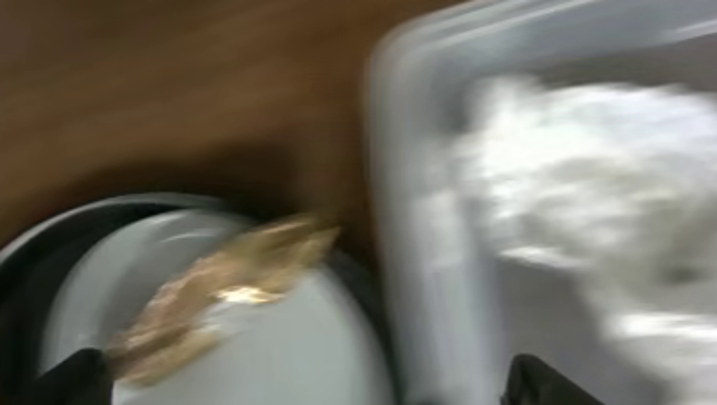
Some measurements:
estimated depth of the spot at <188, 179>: 0.322 meters
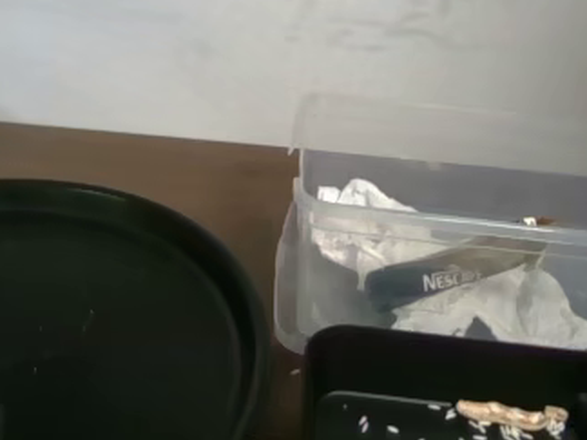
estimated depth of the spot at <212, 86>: 0.595 meters
